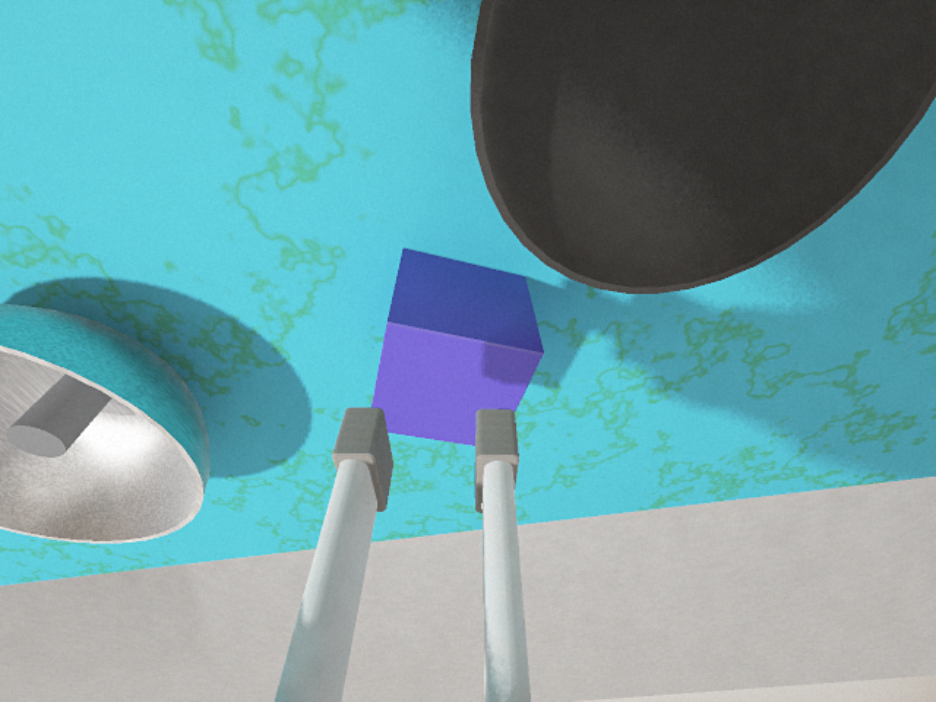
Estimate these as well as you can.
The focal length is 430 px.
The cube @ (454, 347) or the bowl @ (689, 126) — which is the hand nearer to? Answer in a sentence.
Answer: Of the cube @ (454, 347) and the bowl @ (689, 126), the one with less distance to the fingertips is the cube.
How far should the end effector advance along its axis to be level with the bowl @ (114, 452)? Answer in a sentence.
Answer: Along the gripper's pointing direction, the bowl @ (114, 452) lies ahead of the fingertips by 9.1 cm.
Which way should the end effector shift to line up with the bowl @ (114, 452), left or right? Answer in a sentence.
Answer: The lateral correction needed for the bowl @ (114, 452) is to the left.
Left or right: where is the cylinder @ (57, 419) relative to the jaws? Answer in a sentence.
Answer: In this image, the cylinder @ (57, 419) sits on the gripper's left.
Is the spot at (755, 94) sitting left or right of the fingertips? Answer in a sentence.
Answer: For alignment with the spot at (755, 94), the direction of travel is right.
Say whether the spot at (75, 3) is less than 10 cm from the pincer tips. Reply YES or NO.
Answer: NO.
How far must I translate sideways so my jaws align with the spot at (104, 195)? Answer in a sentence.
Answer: The lateral move that lines the hand up with the spot at (104, 195) is 15.2 cm left.
